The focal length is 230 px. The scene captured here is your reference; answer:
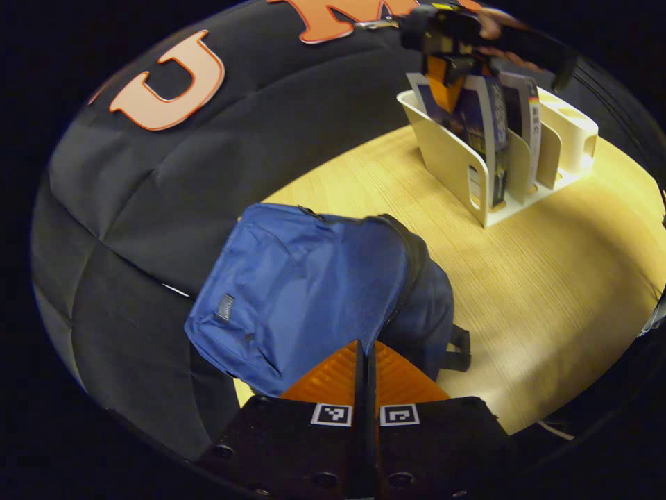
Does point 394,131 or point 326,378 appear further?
point 394,131

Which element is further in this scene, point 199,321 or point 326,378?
point 199,321

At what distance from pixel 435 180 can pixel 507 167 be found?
0.171 metres

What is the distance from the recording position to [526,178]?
0.679 feet

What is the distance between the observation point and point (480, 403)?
5.1 centimetres

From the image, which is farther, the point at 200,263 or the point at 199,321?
the point at 200,263

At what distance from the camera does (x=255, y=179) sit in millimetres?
595

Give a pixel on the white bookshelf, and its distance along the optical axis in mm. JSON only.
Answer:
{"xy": [451, 162], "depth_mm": 273}

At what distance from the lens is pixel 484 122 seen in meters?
0.166

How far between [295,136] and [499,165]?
48.5cm

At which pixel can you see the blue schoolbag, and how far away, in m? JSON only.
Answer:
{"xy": [306, 292], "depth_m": 0.284}

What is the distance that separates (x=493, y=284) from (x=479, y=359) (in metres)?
0.113

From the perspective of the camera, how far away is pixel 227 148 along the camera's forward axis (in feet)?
1.569

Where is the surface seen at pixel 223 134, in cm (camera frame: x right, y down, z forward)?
(-28.5, -32.7, 43.9)

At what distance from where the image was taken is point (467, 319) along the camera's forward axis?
8.83 inches

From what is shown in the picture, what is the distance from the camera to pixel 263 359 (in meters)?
0.249

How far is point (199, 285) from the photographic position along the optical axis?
691 millimetres

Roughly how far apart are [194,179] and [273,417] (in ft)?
2.155

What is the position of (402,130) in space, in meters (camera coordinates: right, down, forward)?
(0.188, -0.401, 0.540)
